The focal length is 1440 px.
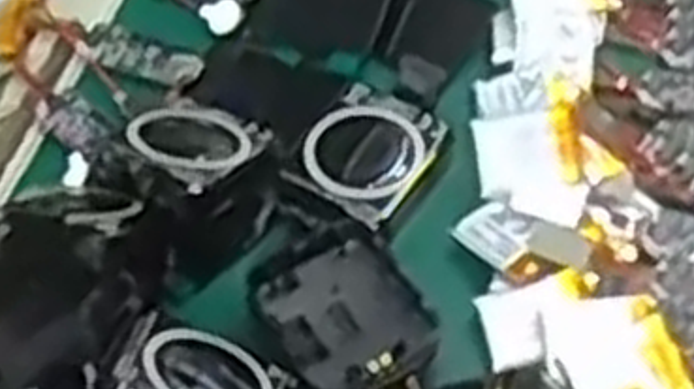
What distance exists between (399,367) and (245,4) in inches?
4.76

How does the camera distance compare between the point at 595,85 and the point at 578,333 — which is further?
the point at 595,85

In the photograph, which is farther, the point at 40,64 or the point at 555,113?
the point at 40,64

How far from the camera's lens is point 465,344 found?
320 millimetres

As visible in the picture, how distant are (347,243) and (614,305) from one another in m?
0.062

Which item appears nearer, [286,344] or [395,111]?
[286,344]

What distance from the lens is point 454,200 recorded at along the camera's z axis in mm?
340

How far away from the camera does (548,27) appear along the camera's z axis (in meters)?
0.361

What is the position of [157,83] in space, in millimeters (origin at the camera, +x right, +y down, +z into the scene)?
(-48, -28, 370)

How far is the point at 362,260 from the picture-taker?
32.5 centimetres

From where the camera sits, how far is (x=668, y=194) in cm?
33.3

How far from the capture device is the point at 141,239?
1.054ft

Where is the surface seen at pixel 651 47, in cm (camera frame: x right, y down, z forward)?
(7.7, -3.7, 36.3)

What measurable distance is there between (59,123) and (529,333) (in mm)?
131

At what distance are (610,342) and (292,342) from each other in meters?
0.069

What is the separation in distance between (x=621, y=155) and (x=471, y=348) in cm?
6.1

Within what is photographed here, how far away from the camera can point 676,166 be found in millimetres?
336

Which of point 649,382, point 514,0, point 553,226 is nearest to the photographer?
point 649,382

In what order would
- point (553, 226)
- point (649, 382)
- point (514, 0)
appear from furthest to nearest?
point (514, 0) > point (553, 226) > point (649, 382)

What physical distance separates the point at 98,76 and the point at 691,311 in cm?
16.0

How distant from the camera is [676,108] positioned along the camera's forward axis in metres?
0.348

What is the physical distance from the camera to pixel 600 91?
13.95 inches

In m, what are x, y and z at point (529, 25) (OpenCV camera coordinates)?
(0.046, -0.042, 0.363)
